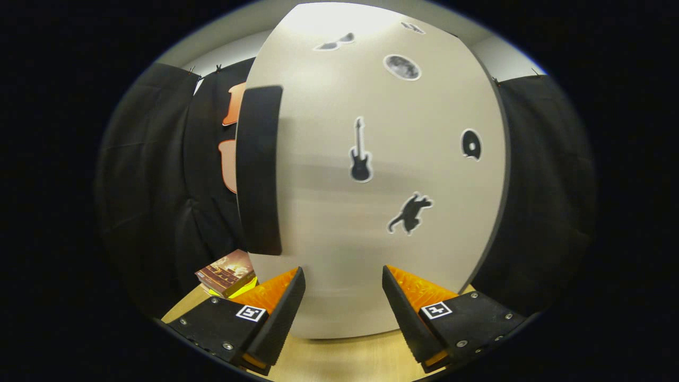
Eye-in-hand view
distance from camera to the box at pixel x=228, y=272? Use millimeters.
It's roughly 456 millimeters from the lens.

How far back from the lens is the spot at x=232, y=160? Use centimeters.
70 centimeters.

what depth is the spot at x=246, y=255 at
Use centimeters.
Estimated at 59 centimeters.

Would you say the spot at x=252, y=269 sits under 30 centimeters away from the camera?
no

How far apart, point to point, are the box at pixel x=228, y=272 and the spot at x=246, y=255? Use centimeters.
Approximately 14 centimeters.

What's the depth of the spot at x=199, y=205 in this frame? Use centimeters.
I'd say 70 centimeters.

